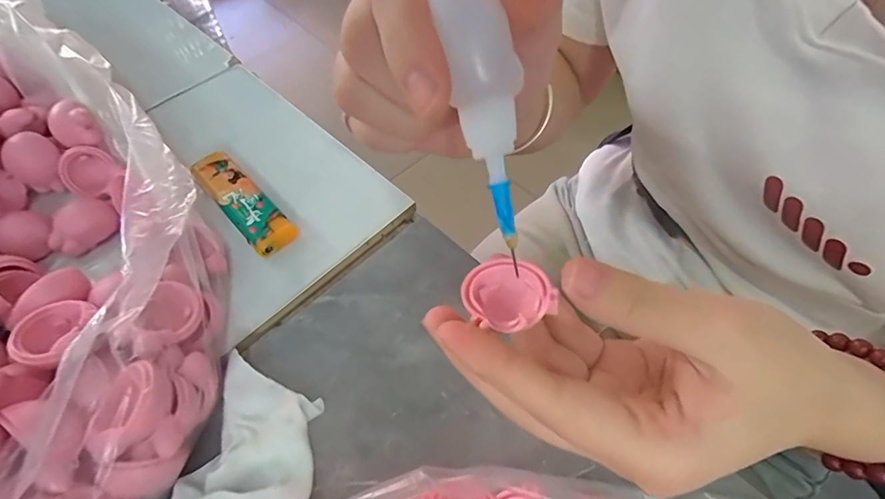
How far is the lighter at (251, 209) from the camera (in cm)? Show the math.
Endpoints: (201, 158), (284, 246)
True size ≈ 6.8 cm
Size in pixels = √((284 - 201)² + (246 - 158)²) = 121 px
Focal length ≈ 450 px
Distance from the camera = focal length · true size / size in pixels = 450 · 6.8 / 121 = 25.3 cm
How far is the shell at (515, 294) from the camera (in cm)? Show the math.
Endpoints: (460, 294), (559, 294)
True size ≈ 3.5 cm
Size in pixels = 559 - 460 = 99 px
Distance from the camera = focal length · true size / size in pixels = 450 · 3.5 / 99 = 15.9 cm
